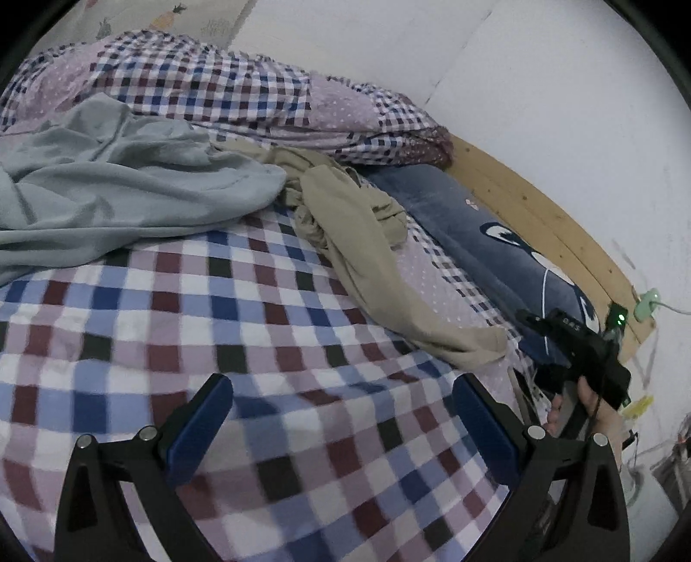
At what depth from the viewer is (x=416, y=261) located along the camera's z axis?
544mm

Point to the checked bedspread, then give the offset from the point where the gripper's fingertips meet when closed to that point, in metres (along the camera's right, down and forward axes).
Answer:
(181,328), offset (-0.116, -0.014, 0.039)

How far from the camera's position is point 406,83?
3.349 ft

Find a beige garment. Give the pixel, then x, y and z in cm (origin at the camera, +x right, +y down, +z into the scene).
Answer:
(362, 241), at (2.8, -7.0, 31.7)

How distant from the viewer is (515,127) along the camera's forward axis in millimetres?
802

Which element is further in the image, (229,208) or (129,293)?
(229,208)

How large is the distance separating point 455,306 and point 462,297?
2.59 inches

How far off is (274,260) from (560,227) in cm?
94.2

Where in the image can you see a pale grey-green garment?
(112,185)

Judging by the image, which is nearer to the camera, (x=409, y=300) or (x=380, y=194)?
(x=409, y=300)

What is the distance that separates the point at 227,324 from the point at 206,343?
0.090 ft

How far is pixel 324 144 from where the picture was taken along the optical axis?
0.710 metres

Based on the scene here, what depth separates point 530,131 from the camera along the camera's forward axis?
0.748 meters

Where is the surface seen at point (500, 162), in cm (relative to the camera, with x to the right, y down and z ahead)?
(65.7, -56.0, 83.4)

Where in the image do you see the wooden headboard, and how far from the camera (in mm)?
(539,215), 725 mm

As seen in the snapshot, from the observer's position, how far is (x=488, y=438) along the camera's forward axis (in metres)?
0.074

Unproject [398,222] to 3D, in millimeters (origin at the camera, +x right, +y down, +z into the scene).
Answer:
(110, -145, 478)

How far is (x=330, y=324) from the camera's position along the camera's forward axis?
0.275 meters

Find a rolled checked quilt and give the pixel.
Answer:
[242, 95]

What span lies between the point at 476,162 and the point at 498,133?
0.728 ft

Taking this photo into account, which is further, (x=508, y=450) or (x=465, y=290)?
(x=465, y=290)

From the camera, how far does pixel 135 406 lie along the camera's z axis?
4.14 inches
